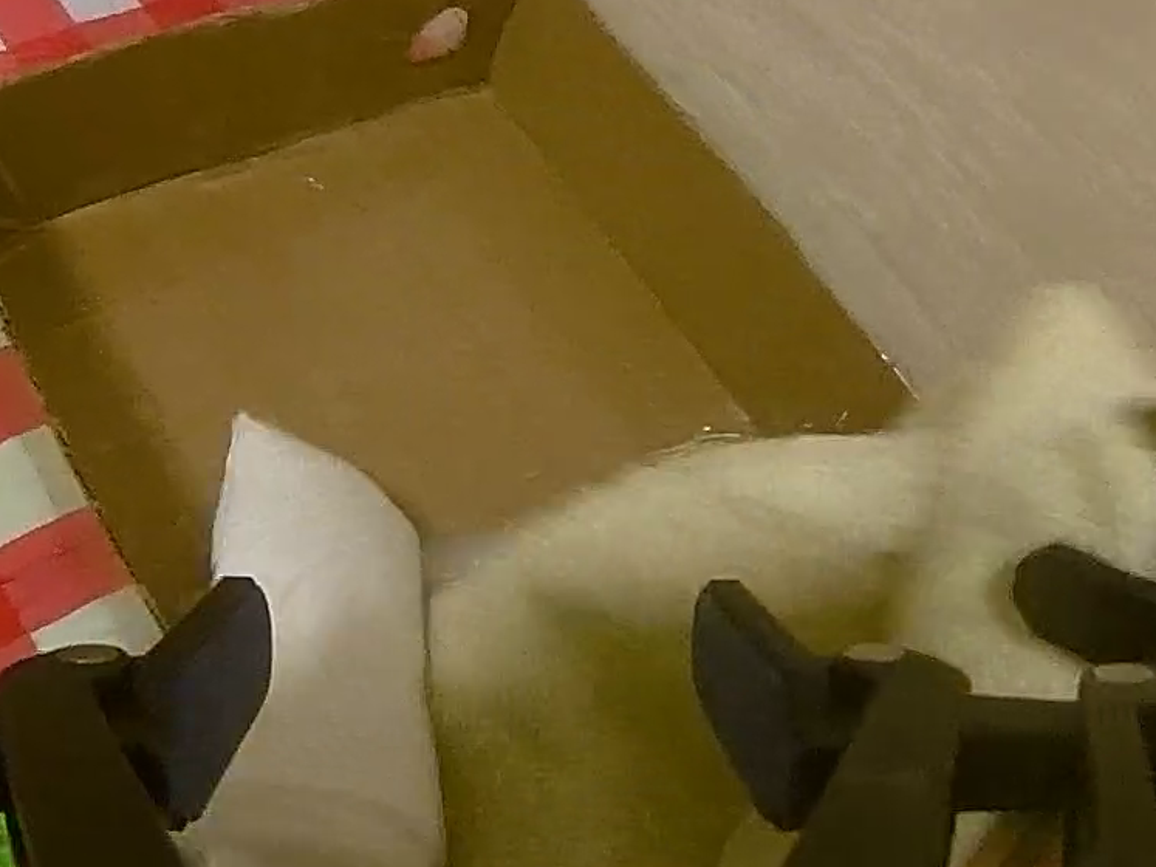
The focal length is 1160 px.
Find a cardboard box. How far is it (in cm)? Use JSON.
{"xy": [486, 274], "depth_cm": 37.5}
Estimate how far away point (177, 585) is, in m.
0.286
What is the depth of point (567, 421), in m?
0.353
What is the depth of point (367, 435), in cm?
32.8
